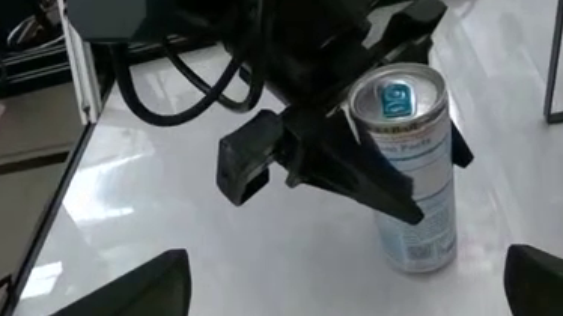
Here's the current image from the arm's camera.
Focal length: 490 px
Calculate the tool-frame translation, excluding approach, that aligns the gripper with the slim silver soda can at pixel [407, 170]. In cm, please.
right by 4.4 cm and down by 2.6 cm

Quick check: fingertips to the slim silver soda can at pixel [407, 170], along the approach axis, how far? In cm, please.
15.3 cm

